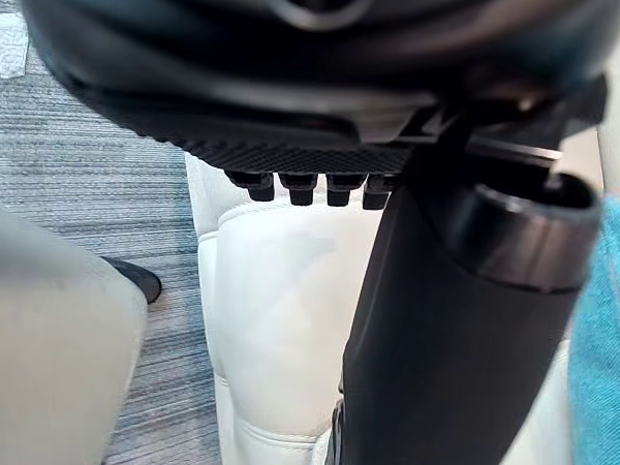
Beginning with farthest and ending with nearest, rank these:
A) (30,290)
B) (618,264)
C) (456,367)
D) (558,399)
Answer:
1. (558,399)
2. (618,264)
3. (30,290)
4. (456,367)

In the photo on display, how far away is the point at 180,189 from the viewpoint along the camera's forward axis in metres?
0.590

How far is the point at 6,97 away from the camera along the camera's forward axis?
514mm

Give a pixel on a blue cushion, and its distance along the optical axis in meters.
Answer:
[610,343], 0.206 meters

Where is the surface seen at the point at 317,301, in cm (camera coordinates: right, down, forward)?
(0.6, 5.4, 23.8)

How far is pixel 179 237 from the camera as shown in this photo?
579 millimetres

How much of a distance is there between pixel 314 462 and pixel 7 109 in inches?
26.52

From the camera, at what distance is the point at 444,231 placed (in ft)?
0.164

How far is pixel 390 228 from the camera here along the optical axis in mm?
60

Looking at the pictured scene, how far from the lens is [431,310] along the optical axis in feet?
0.170

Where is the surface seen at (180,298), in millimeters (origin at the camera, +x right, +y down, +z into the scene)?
(-235, 120, 568)

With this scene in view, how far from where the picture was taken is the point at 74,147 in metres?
0.540

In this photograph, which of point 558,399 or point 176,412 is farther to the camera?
point 176,412

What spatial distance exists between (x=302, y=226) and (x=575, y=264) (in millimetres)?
207

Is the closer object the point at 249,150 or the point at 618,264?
the point at 249,150

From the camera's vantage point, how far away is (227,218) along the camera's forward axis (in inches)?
10.37

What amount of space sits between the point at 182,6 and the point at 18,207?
2.107 ft

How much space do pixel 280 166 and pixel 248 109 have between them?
24mm
